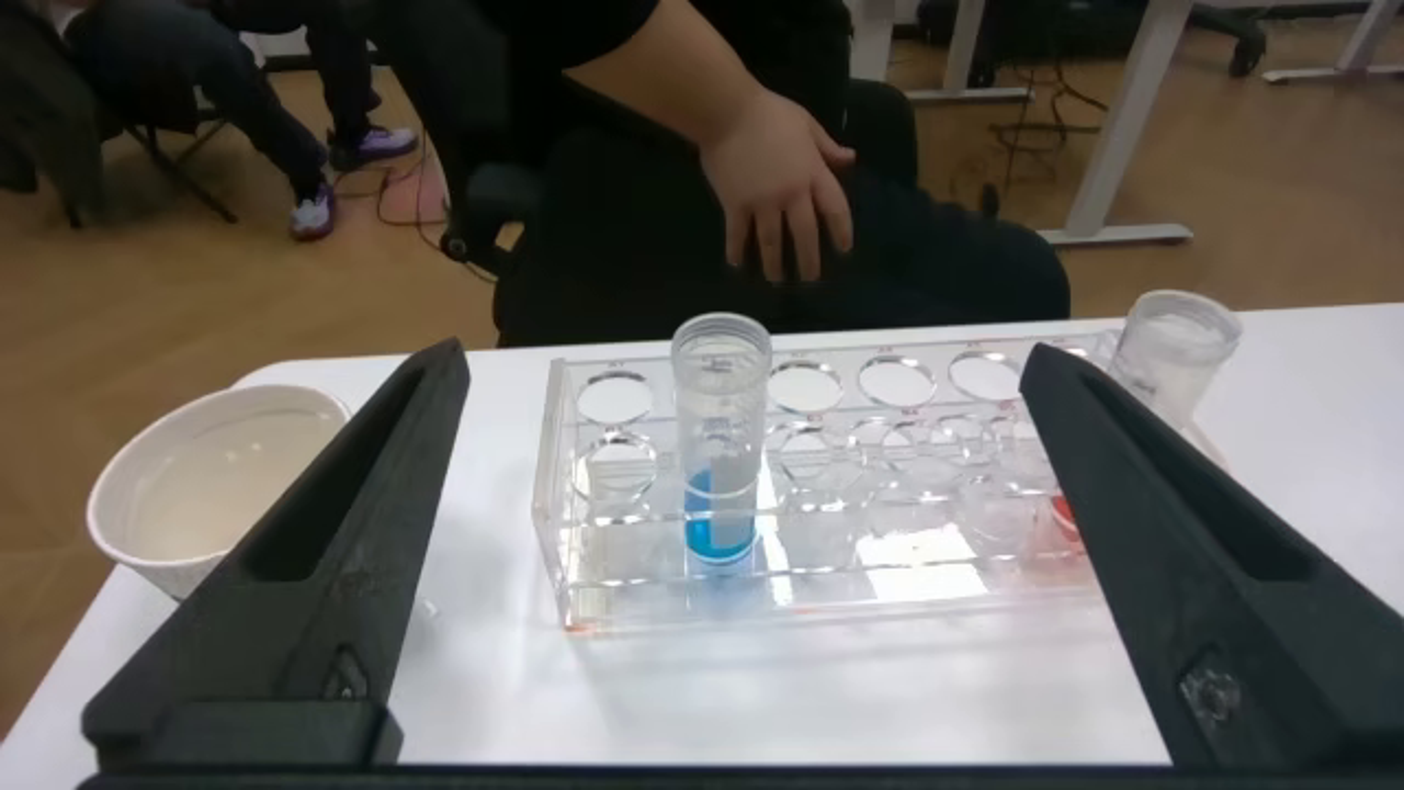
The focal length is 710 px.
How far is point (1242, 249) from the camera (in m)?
1.752
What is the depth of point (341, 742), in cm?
7.1
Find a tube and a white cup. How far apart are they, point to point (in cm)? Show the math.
Tube: pixel (720, 450), depth ≈ 22.7 cm
White cup: pixel (209, 494), depth ≈ 23.8 cm
Difference in the image plane ≈ 17.4 cm
Depth difference = 23.8 − 22.7 = 1.1 cm
Straight-line distance = √(difference in the image plane² + depth difference²) = √(17.4² + 1.1²) = 17.4 cm
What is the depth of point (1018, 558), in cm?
27.8
